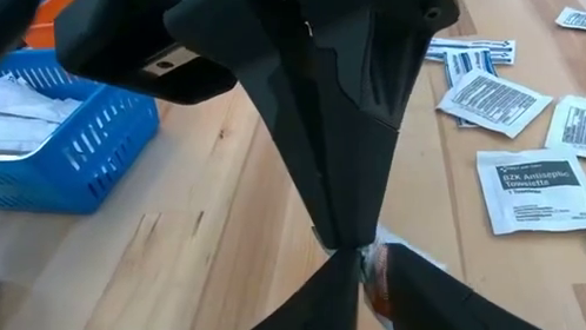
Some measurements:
To aim the arm at the small white packet at column 499, row 105, jog it 93 mm to the right and 27 mm up.
To bring the fingertips to the orange tray at column 39, row 35, the gripper must move 262 mm to the left, 74 mm up and 244 mm forward.
The lateral correction needed for the white printed packet at column 539, row 193 is to the right.
